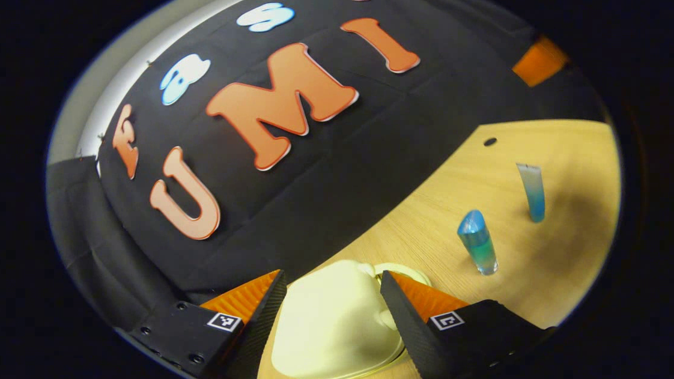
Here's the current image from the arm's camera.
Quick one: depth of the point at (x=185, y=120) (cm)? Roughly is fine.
45

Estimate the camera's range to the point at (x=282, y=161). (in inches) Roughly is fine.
21

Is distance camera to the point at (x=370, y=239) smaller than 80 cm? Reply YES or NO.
YES.

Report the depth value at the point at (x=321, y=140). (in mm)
543

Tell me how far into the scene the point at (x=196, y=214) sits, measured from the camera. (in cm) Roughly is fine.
54

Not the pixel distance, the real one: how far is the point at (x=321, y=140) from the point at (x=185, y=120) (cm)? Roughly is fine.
47

